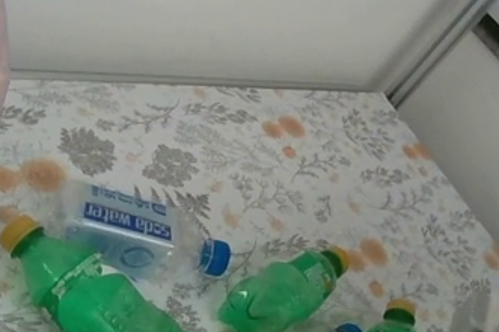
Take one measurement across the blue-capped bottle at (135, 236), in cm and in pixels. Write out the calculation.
Real span ≈ 15.4 cm
Opposite edges: (62, 216), (229, 263)
Span in pixels = √((229 − 62)² + (263 − 216)²) = 173 px
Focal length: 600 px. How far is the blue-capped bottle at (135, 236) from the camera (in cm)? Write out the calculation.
Distance from the camera = focal length × real span ÷ span in pixels = 600 × 15.4 ÷ 173 = 53.4 cm
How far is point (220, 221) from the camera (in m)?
0.620
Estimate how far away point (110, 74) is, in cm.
74.3
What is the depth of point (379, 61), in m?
1.027
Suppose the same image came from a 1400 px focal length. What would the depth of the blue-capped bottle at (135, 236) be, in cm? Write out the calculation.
Distance from the camera = focal length × real span ÷ span in pixels = 1400 × 15.4 ÷ 173 = 124.6 cm
